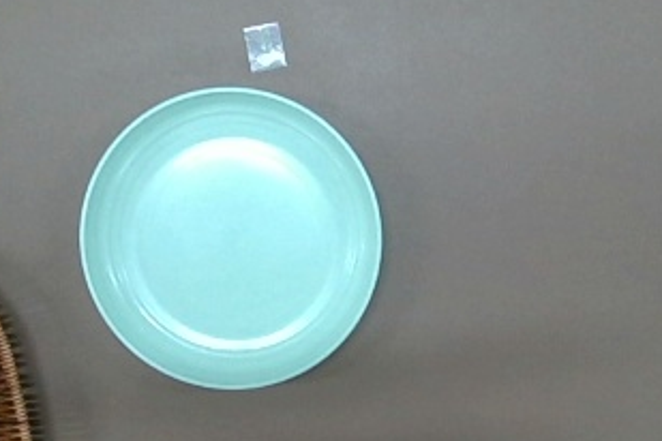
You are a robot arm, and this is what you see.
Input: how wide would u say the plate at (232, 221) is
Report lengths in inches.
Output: 7.8 inches
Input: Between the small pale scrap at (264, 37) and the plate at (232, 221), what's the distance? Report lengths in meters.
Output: 0.125 meters
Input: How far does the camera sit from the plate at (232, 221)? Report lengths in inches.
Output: 22.0 inches
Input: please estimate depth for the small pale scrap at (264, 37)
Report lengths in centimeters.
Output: 55.4 centimeters
